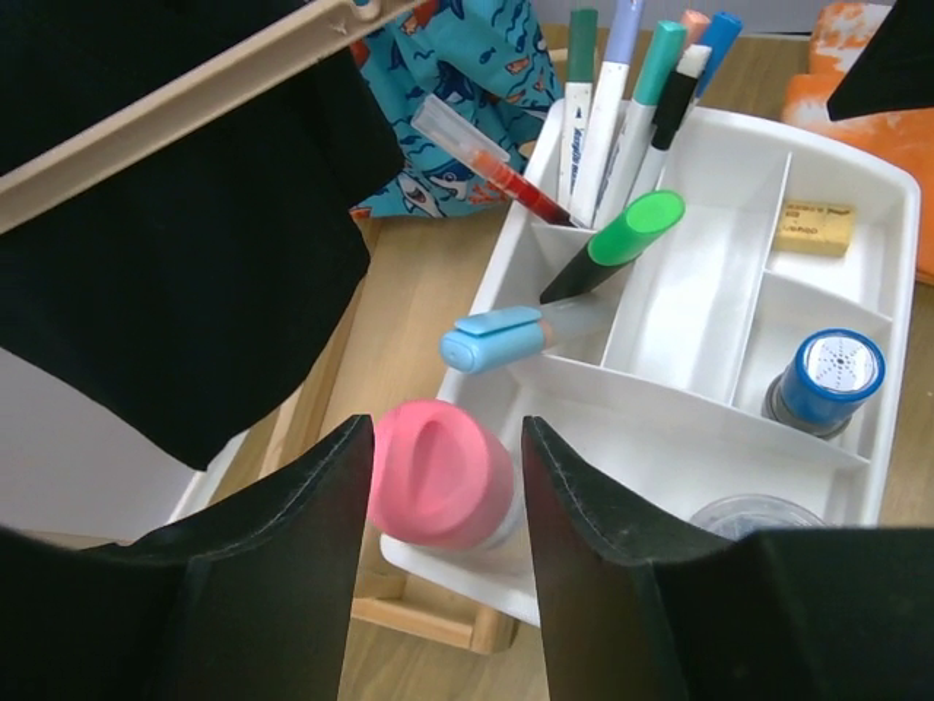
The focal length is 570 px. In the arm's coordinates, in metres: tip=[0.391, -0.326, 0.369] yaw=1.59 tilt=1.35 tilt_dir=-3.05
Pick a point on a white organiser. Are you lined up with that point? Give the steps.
White organiser: at (657, 397)
Spot straight below the gripper: (470, 452)
Error right in the picture ≈ 0.056 m
Error up in the picture ≈ 0.040 m
Picture right, in the arm's axes = (cos(yaw), sin(yaw)) = (cos(1.59), sin(1.59)) = (-0.019, 1.000)
Picture up, in the arm's axes = (-sin(yaw), cos(yaw)) = (-1.000, -0.019)
Move = error right × picture right + error up × picture up = 0.056 × (-0.019, 1.000) + 0.040 × (-1.000, -0.019) = (-0.041, 0.055) m
Target = tip + move = (0.391, -0.326) + (-0.041, 0.055) = (0.350, -0.271) m
Length of the move = √((-0.041)² + 0.055²) = 0.069 m
Lined up (within 0.02 m)? 0.069 ≥ 0.02, so no
